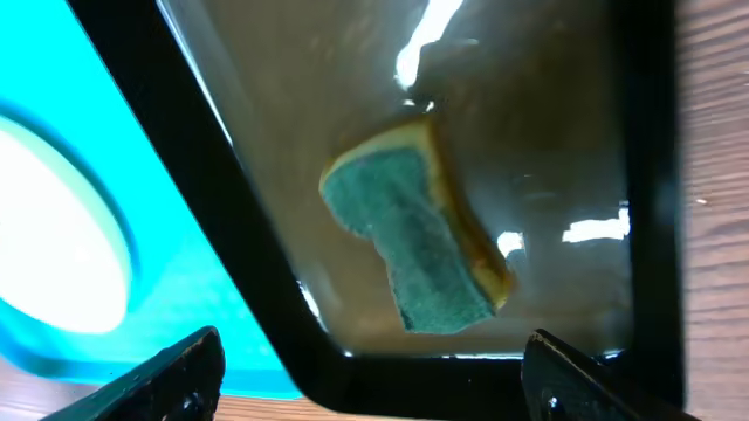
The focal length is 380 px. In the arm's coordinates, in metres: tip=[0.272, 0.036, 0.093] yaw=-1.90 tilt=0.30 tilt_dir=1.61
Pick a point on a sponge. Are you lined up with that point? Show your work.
Sponge: pixel (389, 192)
Where the gripper would land: (429, 187)
Error right in the picture ≈ -0.018 m
Error up in the picture ≈ -0.005 m
Picture right, in the arm's axes = (cos(yaw), sin(yaw)) = (cos(-1.90), sin(-1.90)) = (-0.323, -0.946)
Picture up, in the arm's axes = (-sin(yaw), cos(yaw)) = (0.946, -0.323)
Move = error right × picture right + error up × picture up = -0.018 × (-0.323, -0.946) + (-0.005) × (0.946, -0.323) = (0.001, 0.019) m
New position = tip + move = (0.272, 0.036) + (0.001, 0.019) = (0.273, 0.055) m
Length of the move = √(0.001² + 0.019²) = 0.019 m
Lined up (within 0.02 m)? 0.019 < 0.02, so yes
